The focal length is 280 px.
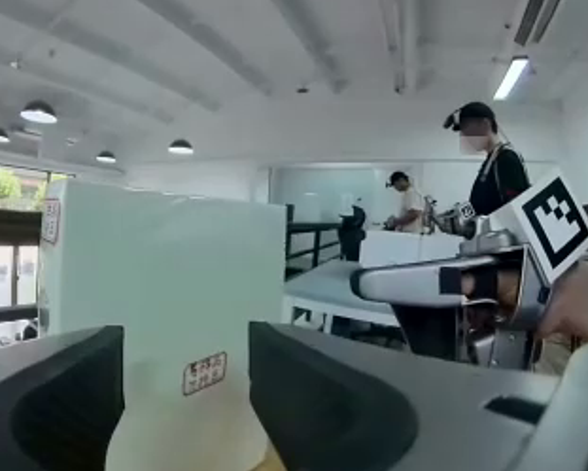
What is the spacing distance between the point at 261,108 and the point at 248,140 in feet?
2.649

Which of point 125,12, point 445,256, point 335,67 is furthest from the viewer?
point 335,67

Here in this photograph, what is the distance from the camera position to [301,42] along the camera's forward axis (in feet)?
12.016

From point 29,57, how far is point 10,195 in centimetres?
385.1

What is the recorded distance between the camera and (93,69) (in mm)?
3862

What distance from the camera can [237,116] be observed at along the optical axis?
248.64 inches

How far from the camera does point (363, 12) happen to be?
10.700 ft

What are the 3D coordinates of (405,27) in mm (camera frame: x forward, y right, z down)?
(3173, 1588, -2468)

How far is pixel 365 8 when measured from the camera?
3.182 m

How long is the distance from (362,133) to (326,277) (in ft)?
15.879

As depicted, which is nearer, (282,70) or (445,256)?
(445,256)

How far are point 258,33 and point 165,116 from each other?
12.756 feet

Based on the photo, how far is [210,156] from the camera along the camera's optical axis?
652.1 cm

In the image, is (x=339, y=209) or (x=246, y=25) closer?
(x=246, y=25)

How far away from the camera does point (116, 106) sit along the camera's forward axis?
5258 millimetres

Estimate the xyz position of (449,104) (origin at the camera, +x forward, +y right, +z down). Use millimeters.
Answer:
(5246, 3095, -2300)

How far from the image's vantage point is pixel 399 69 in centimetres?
436.4

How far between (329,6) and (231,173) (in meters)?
4.158

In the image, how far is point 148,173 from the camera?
265.86 inches

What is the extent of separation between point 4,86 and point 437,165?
29.697ft

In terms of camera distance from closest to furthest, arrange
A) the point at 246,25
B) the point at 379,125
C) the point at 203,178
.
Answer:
the point at 246,25 < the point at 379,125 < the point at 203,178

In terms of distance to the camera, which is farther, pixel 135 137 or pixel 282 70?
pixel 135 137

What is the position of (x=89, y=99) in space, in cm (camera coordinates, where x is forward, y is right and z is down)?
(470.6, -434.0, -298.0)
